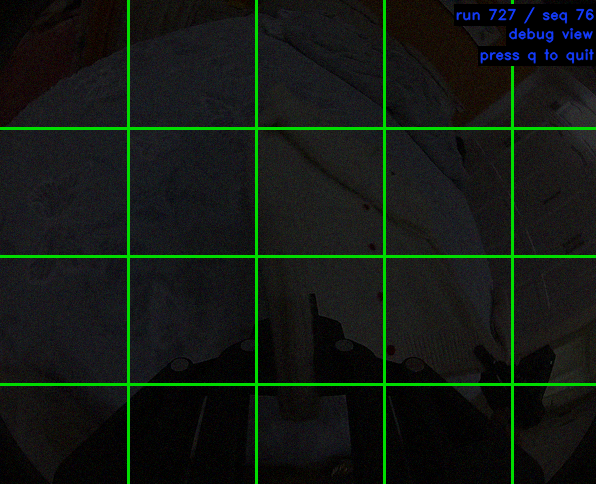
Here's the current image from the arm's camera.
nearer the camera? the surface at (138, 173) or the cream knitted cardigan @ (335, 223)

surface at (138, 173)

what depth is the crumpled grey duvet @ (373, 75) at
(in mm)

875

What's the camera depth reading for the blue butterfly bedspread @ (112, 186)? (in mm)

177

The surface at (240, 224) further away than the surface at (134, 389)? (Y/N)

Y

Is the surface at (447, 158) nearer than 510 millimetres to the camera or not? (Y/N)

N

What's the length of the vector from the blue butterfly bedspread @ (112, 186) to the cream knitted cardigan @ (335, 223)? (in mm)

272

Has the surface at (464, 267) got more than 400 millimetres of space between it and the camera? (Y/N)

Y

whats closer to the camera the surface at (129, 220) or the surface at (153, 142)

surface at (129, 220)

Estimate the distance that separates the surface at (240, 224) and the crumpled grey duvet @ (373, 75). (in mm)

1119

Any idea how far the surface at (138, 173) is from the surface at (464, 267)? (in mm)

887

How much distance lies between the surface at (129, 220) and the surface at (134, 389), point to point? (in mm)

155

